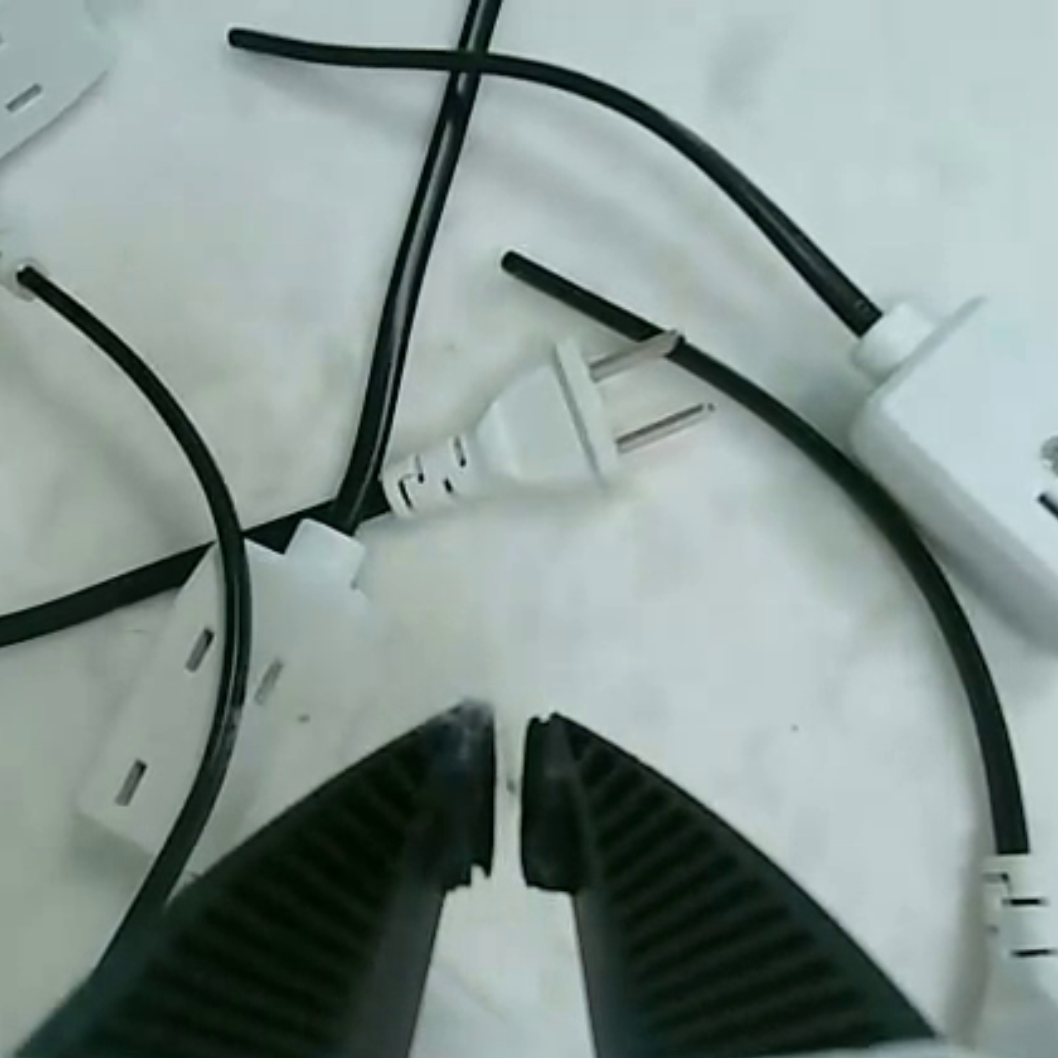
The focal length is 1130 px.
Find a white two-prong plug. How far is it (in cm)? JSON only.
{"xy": [550, 439], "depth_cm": 17.4}
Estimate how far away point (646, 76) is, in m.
0.193
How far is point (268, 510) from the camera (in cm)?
18.9
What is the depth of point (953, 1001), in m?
0.165
